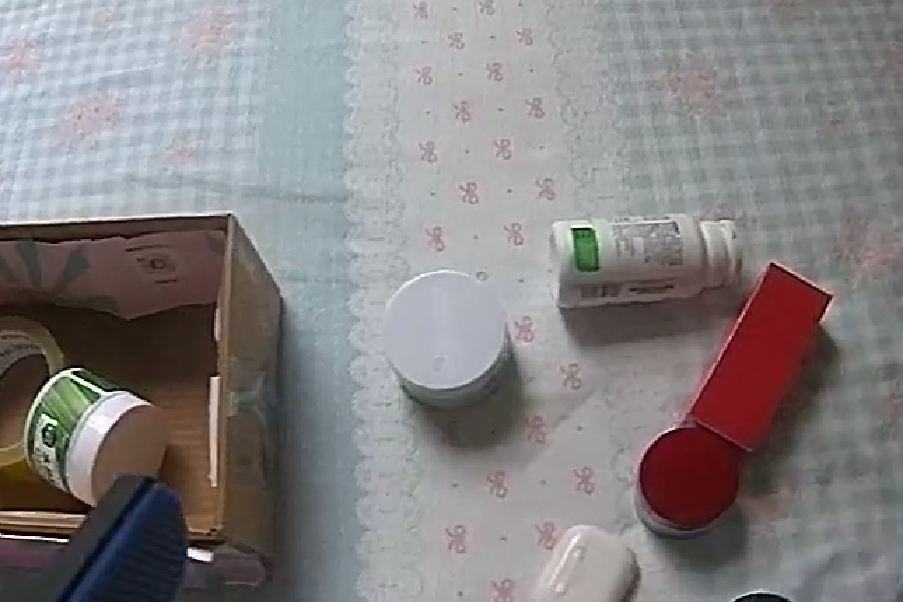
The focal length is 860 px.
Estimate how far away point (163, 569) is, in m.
0.10
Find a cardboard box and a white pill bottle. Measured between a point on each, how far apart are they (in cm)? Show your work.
Cardboard box: pixel (170, 307), depth ≈ 50.0 cm
White pill bottle: pixel (612, 256), depth ≈ 46.9 cm
Offset across the image ≈ 27.2 cm
Depth offset = 50.0 - 46.9 = 3.1 cm
Distance = √(offset across the image² + depth offset²) = √(27.2² + 3.1²) = 27.4 cm
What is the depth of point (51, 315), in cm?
49.6
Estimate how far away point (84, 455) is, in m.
0.40
